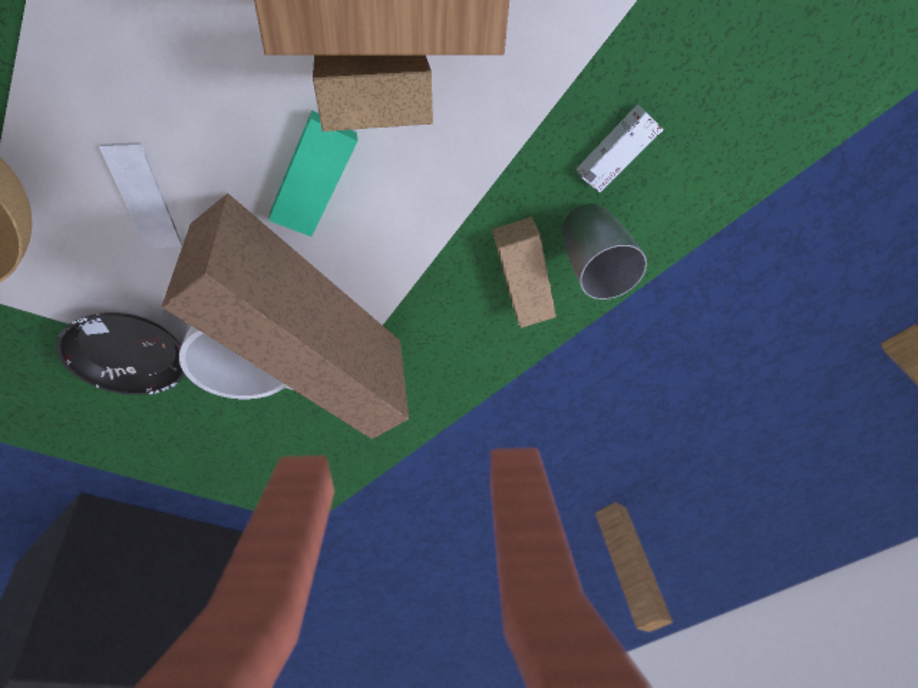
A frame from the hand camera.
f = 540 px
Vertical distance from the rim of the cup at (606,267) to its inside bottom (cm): 5cm
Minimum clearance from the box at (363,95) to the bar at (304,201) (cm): 2cm
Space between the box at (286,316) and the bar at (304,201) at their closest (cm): 1cm
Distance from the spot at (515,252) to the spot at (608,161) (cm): 9cm
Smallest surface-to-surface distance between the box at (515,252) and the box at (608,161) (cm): 5cm
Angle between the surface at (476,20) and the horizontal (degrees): 0 deg
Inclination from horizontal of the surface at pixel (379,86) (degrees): 0 deg
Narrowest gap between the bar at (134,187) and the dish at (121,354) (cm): 6cm
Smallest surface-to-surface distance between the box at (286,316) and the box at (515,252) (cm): 10cm
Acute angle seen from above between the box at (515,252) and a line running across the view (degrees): 75 deg
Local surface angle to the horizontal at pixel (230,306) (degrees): 0 deg
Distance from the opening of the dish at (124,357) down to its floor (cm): 1cm
